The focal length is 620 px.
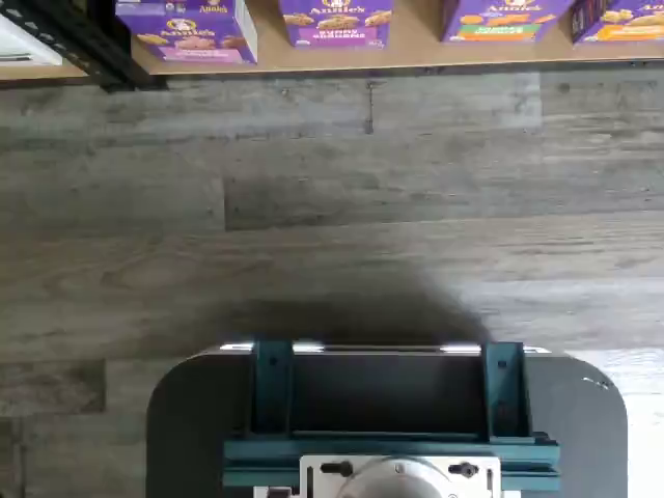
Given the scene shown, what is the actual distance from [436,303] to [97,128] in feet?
1.990

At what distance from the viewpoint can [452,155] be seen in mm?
986

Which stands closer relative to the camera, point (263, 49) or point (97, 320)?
point (263, 49)

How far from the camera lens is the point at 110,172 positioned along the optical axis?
1.001m

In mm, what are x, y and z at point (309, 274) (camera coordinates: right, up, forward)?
(-50, -23, 989)

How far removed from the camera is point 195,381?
2.150ft

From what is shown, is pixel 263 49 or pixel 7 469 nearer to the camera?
pixel 263 49

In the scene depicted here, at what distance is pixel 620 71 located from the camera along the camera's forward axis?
3.227 ft

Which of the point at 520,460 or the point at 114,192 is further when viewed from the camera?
the point at 114,192

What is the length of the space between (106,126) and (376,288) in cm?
50.2

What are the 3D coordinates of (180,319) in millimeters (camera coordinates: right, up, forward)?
(-256, -93, 995)

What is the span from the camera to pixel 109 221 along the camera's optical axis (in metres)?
1.000

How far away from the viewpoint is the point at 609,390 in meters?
0.665

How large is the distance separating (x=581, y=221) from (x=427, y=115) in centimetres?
29.1

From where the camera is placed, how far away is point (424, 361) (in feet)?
2.163

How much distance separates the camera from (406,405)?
0.656 metres

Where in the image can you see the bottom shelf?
[415, 60]

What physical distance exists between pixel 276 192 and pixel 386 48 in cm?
27.4

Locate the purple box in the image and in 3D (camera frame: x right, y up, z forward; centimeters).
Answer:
(186, 28), at (-18.9, 28.2, 76.7)
